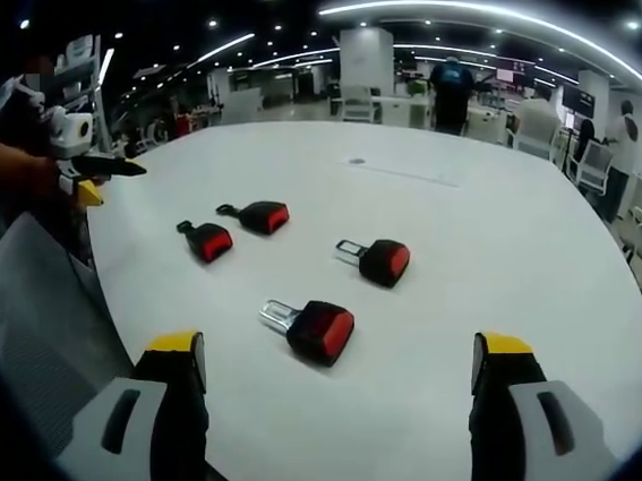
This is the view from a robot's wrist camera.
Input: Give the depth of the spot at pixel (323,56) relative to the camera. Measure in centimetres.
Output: Maybe 438.8 cm.
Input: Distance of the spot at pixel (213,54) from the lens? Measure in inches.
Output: The camera is 163.5 in from the spot at pixel (213,54).
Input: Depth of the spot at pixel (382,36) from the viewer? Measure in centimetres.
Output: That's 342.8 cm.
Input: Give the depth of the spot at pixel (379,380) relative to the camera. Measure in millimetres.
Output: Its depth is about 171 mm.
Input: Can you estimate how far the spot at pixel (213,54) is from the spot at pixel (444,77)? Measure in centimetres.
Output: Around 542.6 cm.
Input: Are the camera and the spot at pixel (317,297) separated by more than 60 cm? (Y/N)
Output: N
